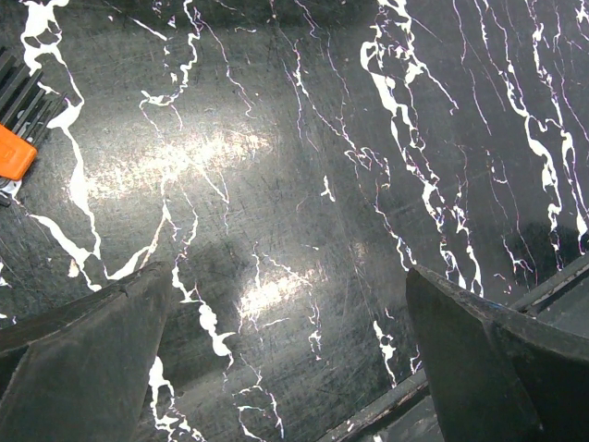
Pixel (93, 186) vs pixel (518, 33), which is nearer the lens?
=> Closer: pixel (93, 186)
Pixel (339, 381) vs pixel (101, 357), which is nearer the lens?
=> Closer: pixel (101, 357)
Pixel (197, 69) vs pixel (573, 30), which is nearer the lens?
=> Closer: pixel (197, 69)
